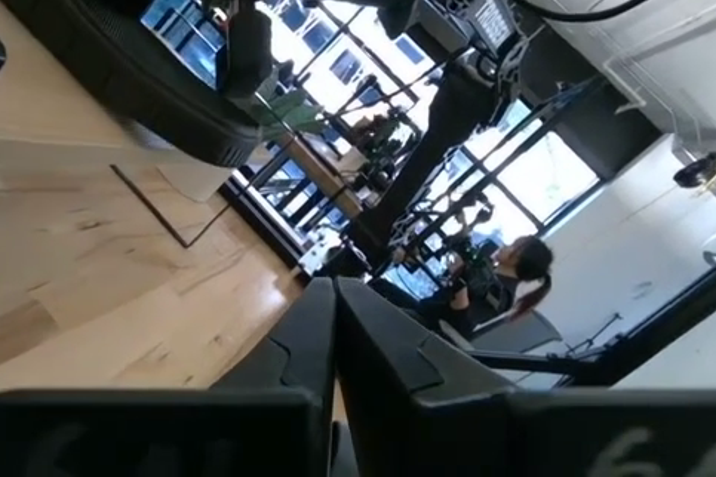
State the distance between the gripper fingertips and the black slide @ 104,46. 18.0 cm.
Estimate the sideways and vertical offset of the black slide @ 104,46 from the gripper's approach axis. 10.0 cm to the left, 5.3 cm up.
